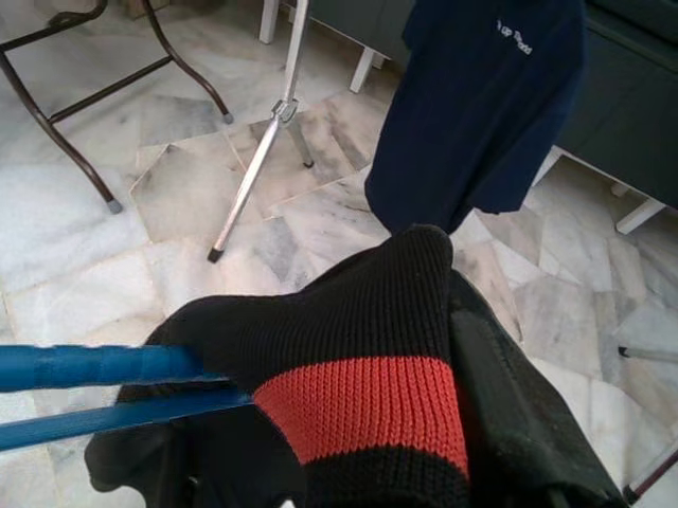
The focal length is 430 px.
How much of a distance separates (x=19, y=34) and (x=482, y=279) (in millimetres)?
1318

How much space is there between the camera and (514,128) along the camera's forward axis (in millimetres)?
637

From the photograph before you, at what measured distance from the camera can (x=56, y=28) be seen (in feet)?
3.208

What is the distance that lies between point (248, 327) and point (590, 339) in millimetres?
1408

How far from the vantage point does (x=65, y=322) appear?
2.629 feet

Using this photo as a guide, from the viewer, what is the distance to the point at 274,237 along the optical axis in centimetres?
103.0

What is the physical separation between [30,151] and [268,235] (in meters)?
0.534

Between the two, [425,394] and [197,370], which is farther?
[197,370]

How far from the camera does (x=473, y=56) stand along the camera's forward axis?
666mm

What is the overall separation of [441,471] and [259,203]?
1028 mm

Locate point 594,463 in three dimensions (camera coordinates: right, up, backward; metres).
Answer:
(0.043, -0.036, -0.074)

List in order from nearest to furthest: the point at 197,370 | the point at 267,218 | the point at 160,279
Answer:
the point at 197,370, the point at 160,279, the point at 267,218

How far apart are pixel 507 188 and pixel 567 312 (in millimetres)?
758

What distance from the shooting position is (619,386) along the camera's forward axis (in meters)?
1.213

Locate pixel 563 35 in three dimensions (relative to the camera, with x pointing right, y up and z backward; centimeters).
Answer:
(27.9, 27.1, -53.7)

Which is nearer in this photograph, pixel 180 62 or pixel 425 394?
pixel 425 394

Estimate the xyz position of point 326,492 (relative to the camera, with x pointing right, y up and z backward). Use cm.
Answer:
(-0.2, -3.6, -6.4)

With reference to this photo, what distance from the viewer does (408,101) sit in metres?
0.822

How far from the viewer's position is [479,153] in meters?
0.692

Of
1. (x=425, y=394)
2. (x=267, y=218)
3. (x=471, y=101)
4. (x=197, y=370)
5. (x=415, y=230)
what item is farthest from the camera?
(x=267, y=218)

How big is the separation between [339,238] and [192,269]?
14.37 inches

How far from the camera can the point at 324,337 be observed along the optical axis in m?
0.068
